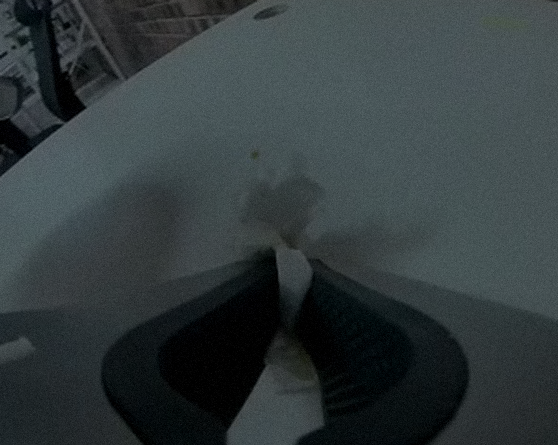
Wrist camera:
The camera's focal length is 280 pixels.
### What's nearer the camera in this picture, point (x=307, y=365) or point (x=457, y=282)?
Point (x=457, y=282).

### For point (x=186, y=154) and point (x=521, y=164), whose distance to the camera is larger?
Point (x=186, y=154).

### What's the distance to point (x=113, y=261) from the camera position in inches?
6.4 inches.

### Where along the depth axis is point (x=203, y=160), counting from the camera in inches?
7.3 inches.

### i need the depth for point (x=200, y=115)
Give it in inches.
8.7 inches.

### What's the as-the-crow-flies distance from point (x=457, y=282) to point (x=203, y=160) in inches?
6.3 inches.

